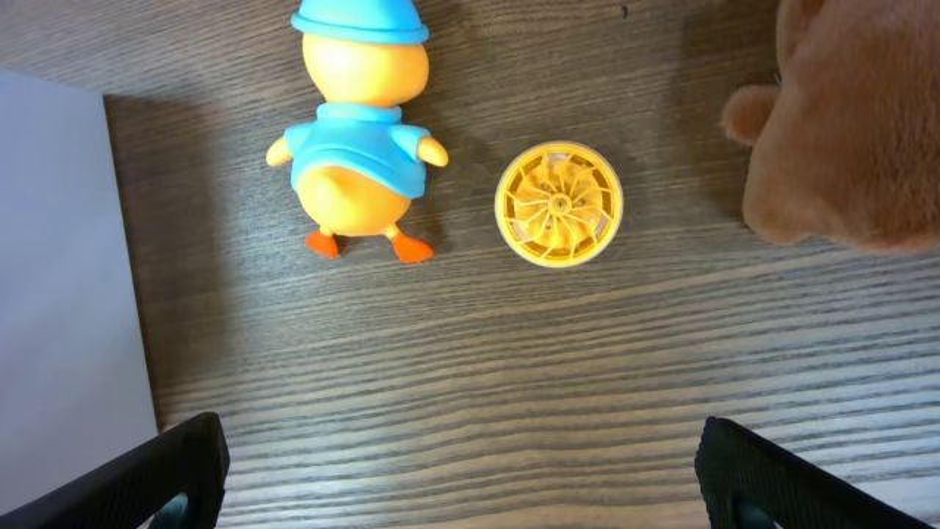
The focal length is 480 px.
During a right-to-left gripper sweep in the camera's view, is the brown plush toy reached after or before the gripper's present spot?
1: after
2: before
2
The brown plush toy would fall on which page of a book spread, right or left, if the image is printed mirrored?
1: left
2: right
1
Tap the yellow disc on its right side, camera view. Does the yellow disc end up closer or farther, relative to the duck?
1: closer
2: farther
1
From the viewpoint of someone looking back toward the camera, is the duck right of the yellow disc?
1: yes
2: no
1
